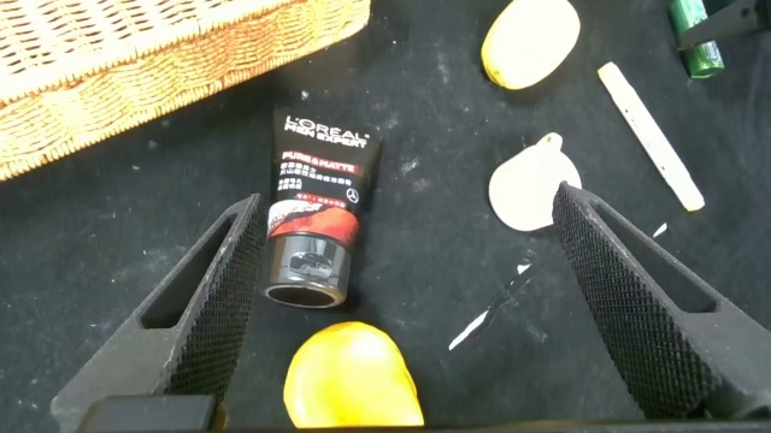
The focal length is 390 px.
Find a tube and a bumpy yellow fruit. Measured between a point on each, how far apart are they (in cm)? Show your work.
Tube: at (325, 152), depth ~ 24.8 cm
Bumpy yellow fruit: at (349, 386), depth ~ 18.0 cm
Offset across the image ~ 12.1 cm
Depth offset = 24.8 - 18.0 = 6.8 cm
Total distance = sqrt(offset across the image**2 + depth offset**2) = sqrt(12.1**2 + 6.8**2) = 13.9 cm
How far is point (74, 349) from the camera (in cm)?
20.3
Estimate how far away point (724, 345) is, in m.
0.07
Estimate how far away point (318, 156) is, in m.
0.24
